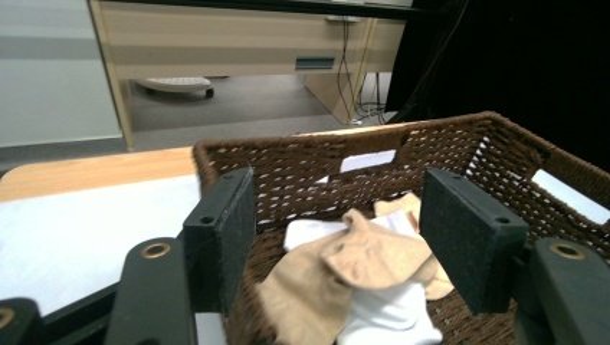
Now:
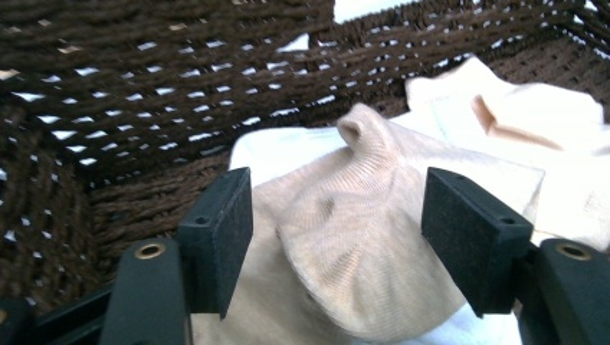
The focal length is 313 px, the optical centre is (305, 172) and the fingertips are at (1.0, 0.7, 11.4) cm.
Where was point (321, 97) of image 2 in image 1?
[329, 206]
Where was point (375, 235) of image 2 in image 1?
[360, 257]
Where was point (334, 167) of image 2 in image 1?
[339, 237]
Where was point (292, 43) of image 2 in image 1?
[321, 179]
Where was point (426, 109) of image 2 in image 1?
[384, 217]
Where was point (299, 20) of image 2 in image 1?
[326, 170]
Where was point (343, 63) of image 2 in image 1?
[343, 190]
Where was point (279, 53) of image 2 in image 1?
[315, 183]
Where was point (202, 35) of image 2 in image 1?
[286, 173]
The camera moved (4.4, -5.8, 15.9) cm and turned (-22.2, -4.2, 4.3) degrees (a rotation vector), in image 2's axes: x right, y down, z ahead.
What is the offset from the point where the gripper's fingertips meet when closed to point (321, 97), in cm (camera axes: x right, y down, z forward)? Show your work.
Same point in image 1: (329, 206)
Lens distortion: small
Corrected for the turn = (329, 206) rotated by (22.2, 4.2, -4.3) degrees = (352, 79)
Disparity in x = 352 - 321 = 31 px
Pixels from centre = 352 - 305 = 47 px
Depth = (focal length · move right - pixels from centre · move ahead) / disparity = (313 · 4.4 - 47 · 15.9) / 31 = (1377.2 - 747.3) / 31 = 629.9 / 31 = 20.3 cm
Right of the camera = (x - centre x) · depth / focal length = (321 - 305) · 20.3 / 313 = 1.0 cm
Down from the camera = (y - centre y) · depth / focal length = (97 - 172) · 20.3 / 313 = -4.9 cm
From the fingertips = (right, down, depth) - fingertips = (1.0, -4.9, 20.3) - (1.0, 0.7, 11.4) = (0.0, -5.6, 8.9) cm
Between the fingers? no
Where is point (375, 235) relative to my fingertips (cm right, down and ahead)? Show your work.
Same point in image 1: (360, 257)
Lens distortion: small
Corrected for the turn = (360, 257) rotated by (22.2, 4.2, -4.3) degrees = (384, 129)
Disparity in y = 129 - 235 = -106 px
Pixels from centre = 129 - 172 = -43 px
Depth = (focal length · move down - pixels from centre · move ahead) / disparity = (313 · (-5.8) - (-43) · 15.9) / (-106) = (-1815.4 - (-683.7)) / (-106) = -1131.7 / (-106) = 10.7 cm
Right of the camera = (x - centre x) · depth / focal length = (375 - 305) · 10.7 / 313 = 2.4 cm
Down from the camera = (y - centre y) · depth / focal length = (235 - 172) · 10.7 / 313 = 2.2 cm
From the fingertips = (right, down, depth) - fingertips = (2.4, 2.2, 10.7) - (1.0, 0.7, 11.4) = (1.4, 1.5, -0.7) cm
Between the fingers? maybe
